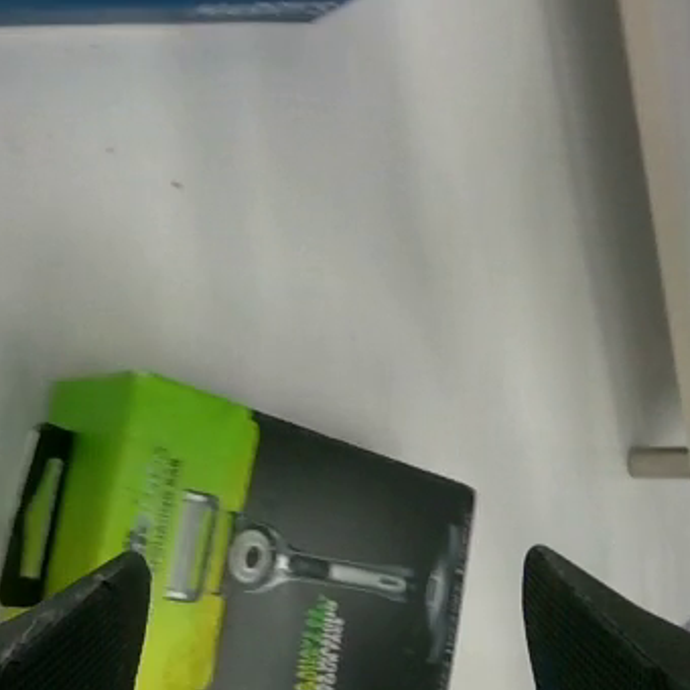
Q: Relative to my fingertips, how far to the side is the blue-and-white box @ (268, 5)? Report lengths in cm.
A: left 2.4 centimeters
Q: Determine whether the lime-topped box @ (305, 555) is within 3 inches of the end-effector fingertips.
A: no
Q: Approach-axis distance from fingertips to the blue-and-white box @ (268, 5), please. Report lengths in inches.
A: 10.0 inches
